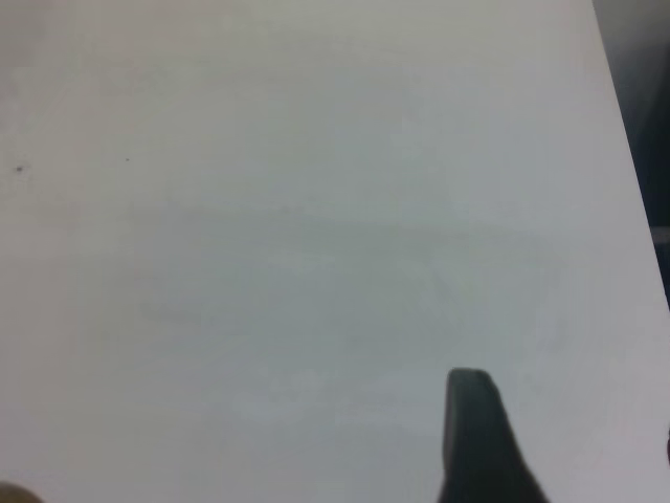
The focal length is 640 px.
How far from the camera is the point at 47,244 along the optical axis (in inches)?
19.11

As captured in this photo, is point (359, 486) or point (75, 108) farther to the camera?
point (75, 108)

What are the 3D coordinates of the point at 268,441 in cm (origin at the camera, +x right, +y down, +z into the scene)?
(-4.0, 12.1, 41.7)

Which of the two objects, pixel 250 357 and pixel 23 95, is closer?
pixel 250 357

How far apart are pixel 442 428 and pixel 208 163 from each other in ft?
0.918

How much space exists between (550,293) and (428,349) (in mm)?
106

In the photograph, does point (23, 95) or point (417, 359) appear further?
point (23, 95)

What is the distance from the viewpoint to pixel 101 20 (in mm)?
610

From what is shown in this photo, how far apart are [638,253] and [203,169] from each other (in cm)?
35.3

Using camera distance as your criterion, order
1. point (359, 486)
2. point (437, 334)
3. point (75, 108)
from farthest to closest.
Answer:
1. point (75, 108)
2. point (437, 334)
3. point (359, 486)

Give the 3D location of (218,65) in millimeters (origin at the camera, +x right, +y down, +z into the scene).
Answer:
(-102, -176, 588)

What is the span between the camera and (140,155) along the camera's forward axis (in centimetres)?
53.2

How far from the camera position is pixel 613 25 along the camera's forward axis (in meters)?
0.875

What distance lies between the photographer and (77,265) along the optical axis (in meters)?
0.477

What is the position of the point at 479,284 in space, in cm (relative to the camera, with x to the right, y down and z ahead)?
(11.4, 2.1, 48.3)

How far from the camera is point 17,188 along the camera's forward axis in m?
0.510

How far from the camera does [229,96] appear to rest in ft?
1.867

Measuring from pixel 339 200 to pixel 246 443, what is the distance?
0.205 meters

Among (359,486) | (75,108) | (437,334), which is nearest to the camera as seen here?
(359,486)

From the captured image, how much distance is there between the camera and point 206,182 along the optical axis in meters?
0.521

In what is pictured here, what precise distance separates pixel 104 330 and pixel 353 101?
29.0 centimetres

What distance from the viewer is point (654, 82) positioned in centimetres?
98.0

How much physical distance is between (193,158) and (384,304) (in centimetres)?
20.4
